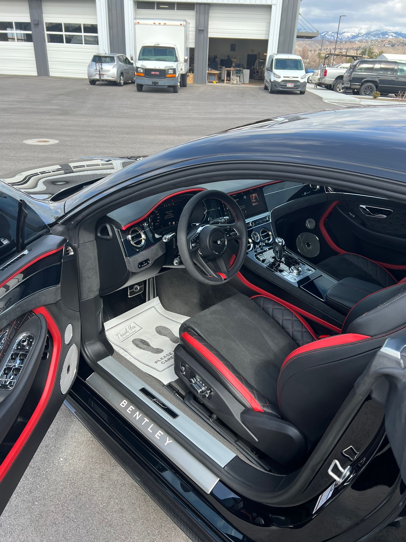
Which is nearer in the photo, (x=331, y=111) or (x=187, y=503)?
(x=187, y=503)

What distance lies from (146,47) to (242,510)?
65.8 feet

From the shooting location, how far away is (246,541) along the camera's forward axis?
1496 millimetres

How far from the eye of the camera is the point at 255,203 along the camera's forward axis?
9.82ft

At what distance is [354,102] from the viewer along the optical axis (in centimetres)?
1622

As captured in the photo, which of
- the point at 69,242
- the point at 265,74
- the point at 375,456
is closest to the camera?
the point at 375,456

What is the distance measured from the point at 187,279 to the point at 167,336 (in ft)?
1.67

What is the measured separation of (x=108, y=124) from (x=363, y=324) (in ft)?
34.8

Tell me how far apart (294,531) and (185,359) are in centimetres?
91

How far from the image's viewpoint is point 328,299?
2561 millimetres

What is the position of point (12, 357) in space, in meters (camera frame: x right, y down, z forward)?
(-0.79, 0.36, 1.62)

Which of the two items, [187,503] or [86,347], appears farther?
[86,347]

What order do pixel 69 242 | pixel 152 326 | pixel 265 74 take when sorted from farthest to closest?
pixel 265 74 > pixel 152 326 > pixel 69 242

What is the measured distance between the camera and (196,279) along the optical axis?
2109 mm

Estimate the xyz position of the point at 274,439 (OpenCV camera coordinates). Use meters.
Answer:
(0.30, 0.72, 1.67)

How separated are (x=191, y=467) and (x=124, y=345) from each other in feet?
3.84

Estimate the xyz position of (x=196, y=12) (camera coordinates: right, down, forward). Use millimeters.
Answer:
(-368, -15220, 23109)

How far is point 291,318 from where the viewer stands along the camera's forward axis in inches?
94.0

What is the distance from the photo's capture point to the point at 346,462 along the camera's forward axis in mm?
1205

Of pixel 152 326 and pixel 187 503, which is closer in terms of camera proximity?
pixel 187 503

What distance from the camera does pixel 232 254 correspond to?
248 centimetres

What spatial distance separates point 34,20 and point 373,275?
27.7m

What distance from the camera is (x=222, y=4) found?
22.8 metres
